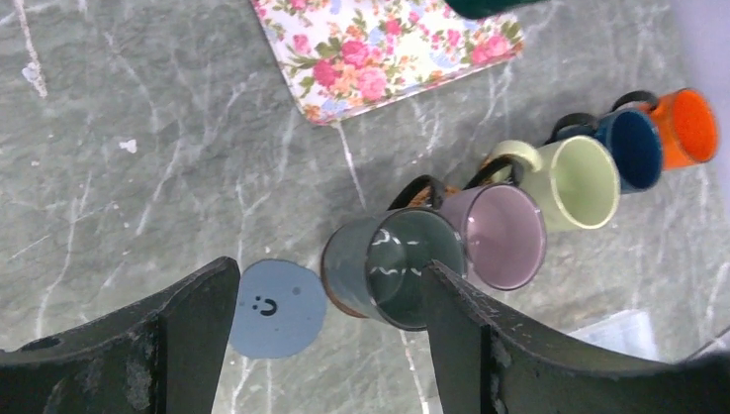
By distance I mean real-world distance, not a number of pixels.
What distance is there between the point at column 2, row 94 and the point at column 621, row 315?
about 0.620 metres
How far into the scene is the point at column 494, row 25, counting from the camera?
about 0.504 metres
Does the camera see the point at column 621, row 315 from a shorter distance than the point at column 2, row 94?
no
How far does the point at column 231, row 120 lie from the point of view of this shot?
about 0.362 metres
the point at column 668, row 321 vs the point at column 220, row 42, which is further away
the point at column 668, row 321
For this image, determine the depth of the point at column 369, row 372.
about 0.392 metres
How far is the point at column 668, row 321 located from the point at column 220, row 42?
about 0.656 metres
